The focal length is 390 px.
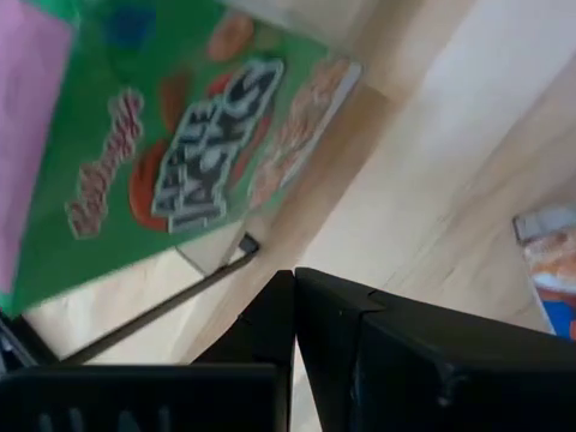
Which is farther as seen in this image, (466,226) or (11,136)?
(466,226)

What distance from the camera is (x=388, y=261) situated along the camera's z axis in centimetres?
21.1

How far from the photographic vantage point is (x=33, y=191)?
0.070 metres

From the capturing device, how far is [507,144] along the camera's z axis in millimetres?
177

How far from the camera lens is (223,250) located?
0.197 metres

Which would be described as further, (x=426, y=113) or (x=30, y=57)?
(x=426, y=113)

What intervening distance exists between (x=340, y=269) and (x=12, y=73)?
18.7cm

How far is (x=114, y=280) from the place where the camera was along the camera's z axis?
31.4 cm

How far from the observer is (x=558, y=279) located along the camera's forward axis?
0.140 meters

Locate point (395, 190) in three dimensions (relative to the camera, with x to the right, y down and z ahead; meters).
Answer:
(0.054, -0.013, 0.201)

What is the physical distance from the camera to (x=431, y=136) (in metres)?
0.189

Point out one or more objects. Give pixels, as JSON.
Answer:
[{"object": "green box", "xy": [144, 143]}]

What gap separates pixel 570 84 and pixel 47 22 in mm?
185

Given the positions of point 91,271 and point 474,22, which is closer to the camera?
point 91,271

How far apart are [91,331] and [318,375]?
13.07 inches

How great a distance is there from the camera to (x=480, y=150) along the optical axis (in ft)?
0.596

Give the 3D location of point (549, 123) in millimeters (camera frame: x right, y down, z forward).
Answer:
(107, -38, 169)

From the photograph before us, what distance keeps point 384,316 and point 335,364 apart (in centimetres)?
1.1
